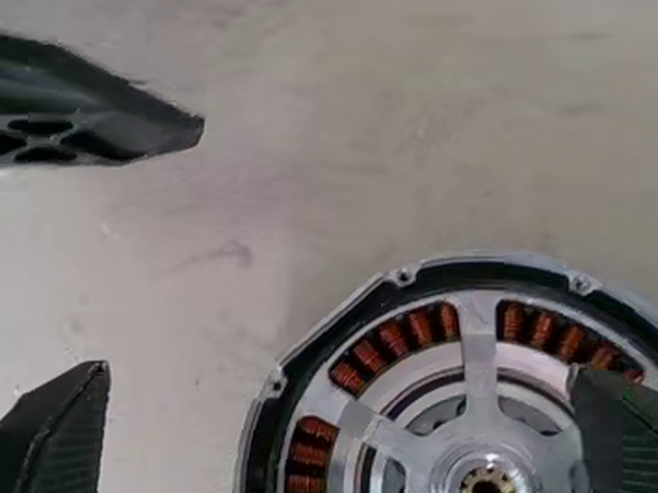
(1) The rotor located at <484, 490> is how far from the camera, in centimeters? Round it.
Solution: 13
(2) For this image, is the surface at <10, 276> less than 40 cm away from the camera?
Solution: yes
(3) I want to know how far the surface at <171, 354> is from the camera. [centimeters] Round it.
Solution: 18
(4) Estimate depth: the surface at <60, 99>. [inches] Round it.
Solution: 4
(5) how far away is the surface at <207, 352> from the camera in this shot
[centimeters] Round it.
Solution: 18
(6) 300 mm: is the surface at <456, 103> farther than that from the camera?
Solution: no
